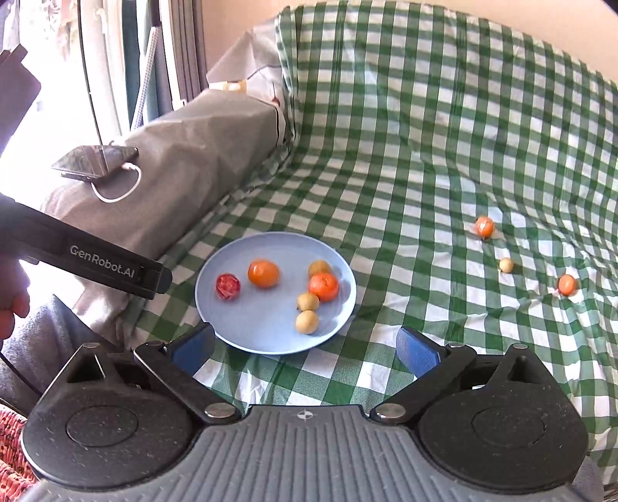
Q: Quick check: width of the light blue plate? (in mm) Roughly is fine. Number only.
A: 196
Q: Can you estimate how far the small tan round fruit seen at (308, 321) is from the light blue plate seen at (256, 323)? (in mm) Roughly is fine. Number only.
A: 63
